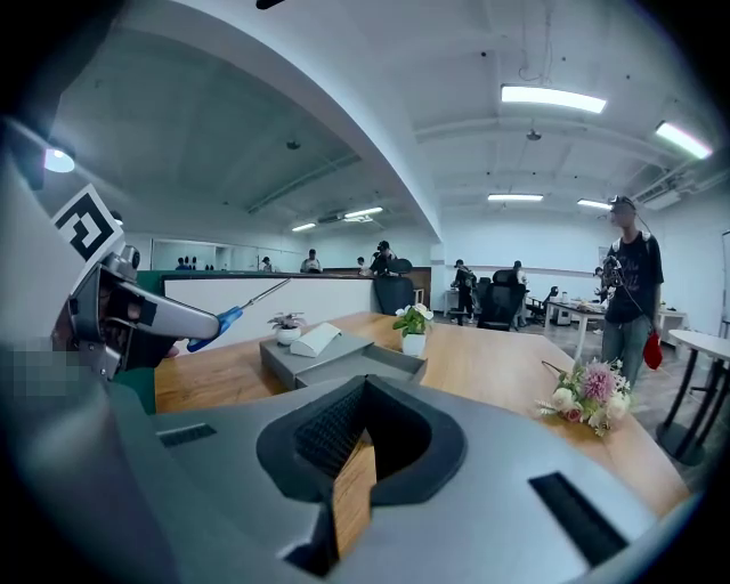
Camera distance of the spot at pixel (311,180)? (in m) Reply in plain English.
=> Estimated at 3.53 m.
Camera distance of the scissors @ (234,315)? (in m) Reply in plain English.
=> Estimated at 0.17 m.
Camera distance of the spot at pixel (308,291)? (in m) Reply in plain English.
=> Estimated at 0.71 m.
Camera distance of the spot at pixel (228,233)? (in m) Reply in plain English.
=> Estimated at 4.52 m.
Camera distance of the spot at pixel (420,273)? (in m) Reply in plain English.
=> Estimated at 5.05 m.
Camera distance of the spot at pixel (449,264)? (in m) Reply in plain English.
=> Estimated at 4.57 m.
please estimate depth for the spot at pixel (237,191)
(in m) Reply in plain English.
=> 3.73 m, roughly.
